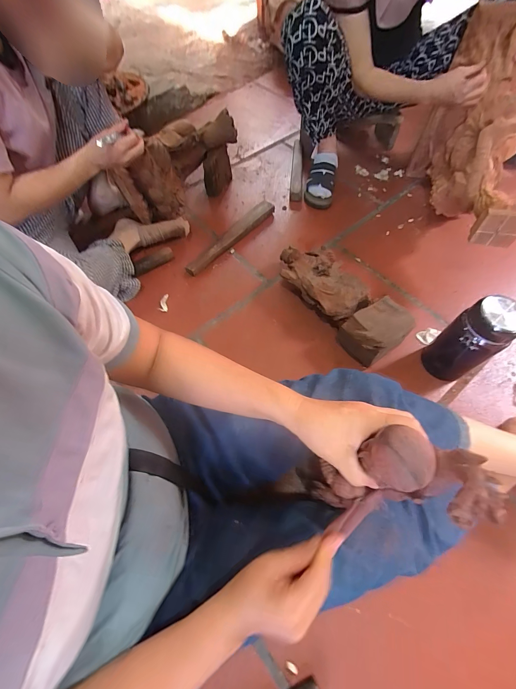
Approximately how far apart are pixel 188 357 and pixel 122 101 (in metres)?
1.200

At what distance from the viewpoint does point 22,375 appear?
0.654ft

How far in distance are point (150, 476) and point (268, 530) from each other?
188 mm

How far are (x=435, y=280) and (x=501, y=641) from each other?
30.11 inches

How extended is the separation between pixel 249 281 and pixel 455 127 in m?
0.700

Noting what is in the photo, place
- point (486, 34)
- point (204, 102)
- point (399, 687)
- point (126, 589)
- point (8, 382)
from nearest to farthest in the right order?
point (8, 382)
point (126, 589)
point (399, 687)
point (486, 34)
point (204, 102)

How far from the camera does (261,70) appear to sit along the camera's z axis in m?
1.418

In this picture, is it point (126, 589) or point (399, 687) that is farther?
point (399, 687)

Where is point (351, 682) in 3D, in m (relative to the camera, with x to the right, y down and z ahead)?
(0.145, 0.523, 0.462)

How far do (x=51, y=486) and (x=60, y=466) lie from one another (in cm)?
1.4

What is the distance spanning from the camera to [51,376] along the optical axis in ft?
0.712

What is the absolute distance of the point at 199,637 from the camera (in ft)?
0.977

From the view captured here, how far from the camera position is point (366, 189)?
1029 millimetres

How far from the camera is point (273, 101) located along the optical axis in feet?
4.352

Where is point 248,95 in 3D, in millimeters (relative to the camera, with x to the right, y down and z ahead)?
(-45, -1150, 1379)

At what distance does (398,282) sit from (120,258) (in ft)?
2.615

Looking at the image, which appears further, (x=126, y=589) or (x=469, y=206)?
(x=469, y=206)

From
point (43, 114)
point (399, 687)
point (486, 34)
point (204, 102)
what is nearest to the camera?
point (399, 687)

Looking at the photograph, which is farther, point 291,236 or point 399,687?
point 291,236

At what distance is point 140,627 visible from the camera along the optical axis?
30.7 centimetres

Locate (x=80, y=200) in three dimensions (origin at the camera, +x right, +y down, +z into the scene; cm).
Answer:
(-53.1, -43.0, 89.2)

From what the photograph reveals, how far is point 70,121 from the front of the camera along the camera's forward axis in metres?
0.706

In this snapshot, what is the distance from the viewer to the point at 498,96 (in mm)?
716
